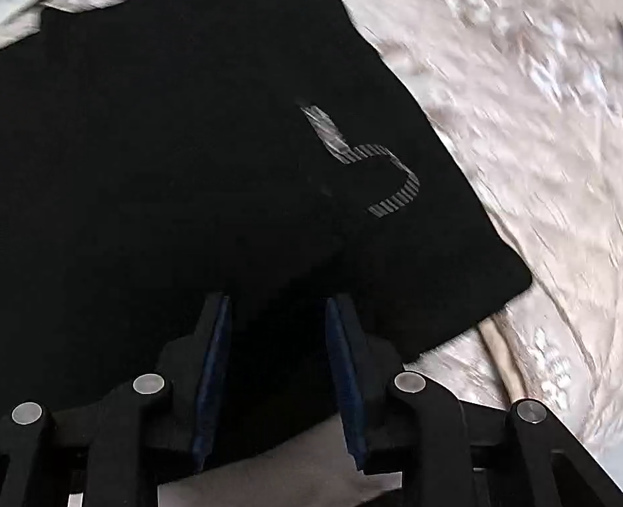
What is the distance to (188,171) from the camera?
6.79 inches

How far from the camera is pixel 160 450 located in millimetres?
67

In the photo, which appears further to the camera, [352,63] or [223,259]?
[352,63]

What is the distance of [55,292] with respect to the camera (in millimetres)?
151

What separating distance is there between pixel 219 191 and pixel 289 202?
1.22 inches

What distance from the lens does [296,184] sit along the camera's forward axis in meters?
0.163

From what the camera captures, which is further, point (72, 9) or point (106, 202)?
point (72, 9)

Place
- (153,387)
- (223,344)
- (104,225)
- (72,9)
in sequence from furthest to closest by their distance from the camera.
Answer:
1. (72,9)
2. (104,225)
3. (223,344)
4. (153,387)

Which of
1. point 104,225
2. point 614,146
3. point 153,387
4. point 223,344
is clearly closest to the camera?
point 153,387

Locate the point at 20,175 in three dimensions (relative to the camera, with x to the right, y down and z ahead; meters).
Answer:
(-0.166, -0.040, 0.188)

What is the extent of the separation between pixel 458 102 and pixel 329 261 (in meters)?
0.116

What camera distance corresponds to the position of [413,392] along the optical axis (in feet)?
0.261

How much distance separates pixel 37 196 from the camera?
179mm

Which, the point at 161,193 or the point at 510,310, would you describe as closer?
the point at 510,310

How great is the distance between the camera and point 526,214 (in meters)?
0.157

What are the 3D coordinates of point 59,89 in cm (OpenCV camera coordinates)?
(-17.1, -10.8, 22.3)

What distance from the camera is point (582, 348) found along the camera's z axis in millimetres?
132

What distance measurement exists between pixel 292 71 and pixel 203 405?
0.177 metres

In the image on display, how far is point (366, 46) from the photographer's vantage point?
0.701 feet

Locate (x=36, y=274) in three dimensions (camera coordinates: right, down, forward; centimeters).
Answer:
(-12.4, 1.3, 15.6)

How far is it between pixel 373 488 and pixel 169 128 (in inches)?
7.15

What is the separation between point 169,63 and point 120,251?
0.129 meters

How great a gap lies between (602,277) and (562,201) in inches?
1.57
